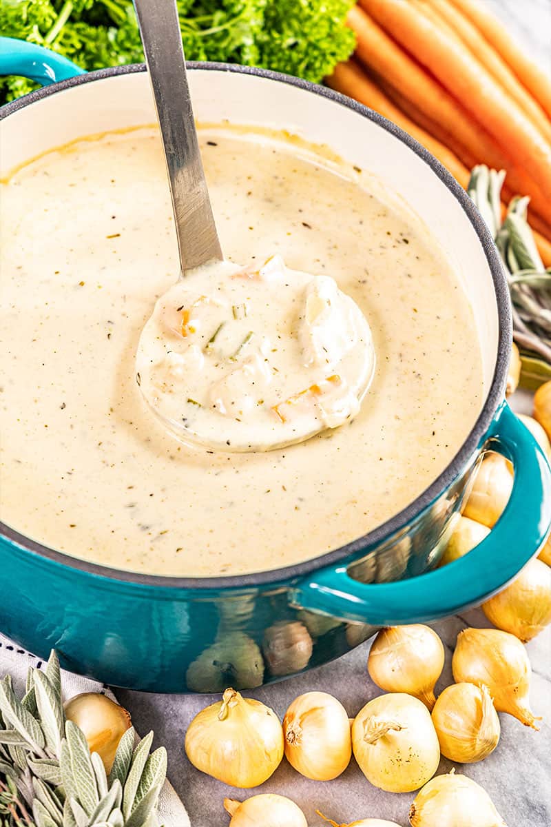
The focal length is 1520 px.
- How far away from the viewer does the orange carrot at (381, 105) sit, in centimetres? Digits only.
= 70.4
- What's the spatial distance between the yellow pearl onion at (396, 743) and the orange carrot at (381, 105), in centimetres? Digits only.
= 32.8
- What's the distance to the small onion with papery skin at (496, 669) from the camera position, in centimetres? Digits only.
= 51.4
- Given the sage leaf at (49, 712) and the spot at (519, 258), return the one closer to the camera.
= sage leaf at (49, 712)
